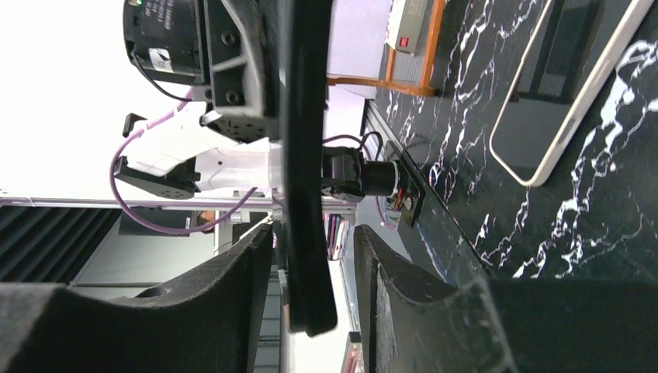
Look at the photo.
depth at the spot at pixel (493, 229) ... 329 millimetres
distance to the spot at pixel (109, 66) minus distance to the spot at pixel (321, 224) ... 609 millimetres
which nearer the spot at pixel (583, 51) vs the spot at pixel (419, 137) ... the spot at pixel (583, 51)
